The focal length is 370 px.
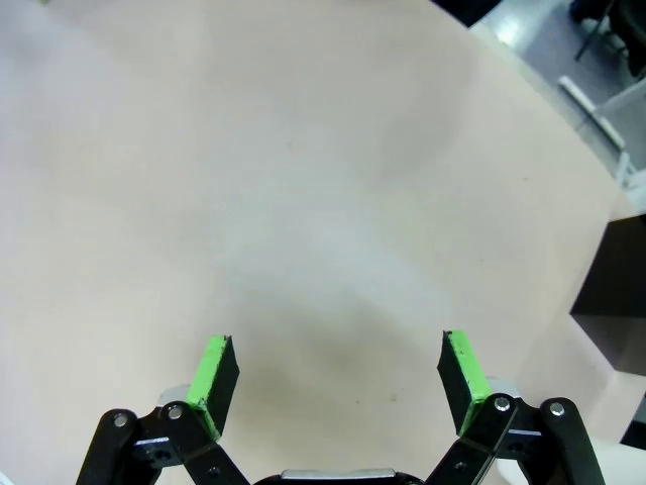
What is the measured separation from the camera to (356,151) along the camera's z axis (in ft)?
0.860

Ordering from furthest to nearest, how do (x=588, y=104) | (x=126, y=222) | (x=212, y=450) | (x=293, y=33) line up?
(x=588, y=104) > (x=293, y=33) > (x=126, y=222) > (x=212, y=450)

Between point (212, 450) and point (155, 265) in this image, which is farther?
point (155, 265)

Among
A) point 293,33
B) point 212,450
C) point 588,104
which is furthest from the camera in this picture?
point 588,104

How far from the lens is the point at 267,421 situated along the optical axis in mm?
238

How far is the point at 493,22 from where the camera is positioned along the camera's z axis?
1322mm

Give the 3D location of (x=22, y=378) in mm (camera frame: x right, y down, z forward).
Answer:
(-243, 103, 213)

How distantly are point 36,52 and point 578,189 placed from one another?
1.760 ft

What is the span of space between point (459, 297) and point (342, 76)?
193 mm

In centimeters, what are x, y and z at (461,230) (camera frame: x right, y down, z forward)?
(10.7, -1.6, 26.9)

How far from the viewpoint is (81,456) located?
215 mm

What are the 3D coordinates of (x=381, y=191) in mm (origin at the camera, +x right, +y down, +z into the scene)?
(42, -43, 262)

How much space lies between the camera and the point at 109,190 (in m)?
0.236

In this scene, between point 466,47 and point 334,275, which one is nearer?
point 334,275

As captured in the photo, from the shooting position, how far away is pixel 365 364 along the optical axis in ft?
0.822

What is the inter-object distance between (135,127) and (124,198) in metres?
0.055

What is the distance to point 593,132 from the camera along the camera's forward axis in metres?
1.326

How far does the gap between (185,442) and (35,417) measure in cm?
25.3

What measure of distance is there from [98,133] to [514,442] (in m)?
0.310

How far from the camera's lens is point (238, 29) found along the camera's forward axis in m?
0.259

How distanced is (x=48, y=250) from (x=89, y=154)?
0.080 metres

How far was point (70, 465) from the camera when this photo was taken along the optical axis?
0.695ft
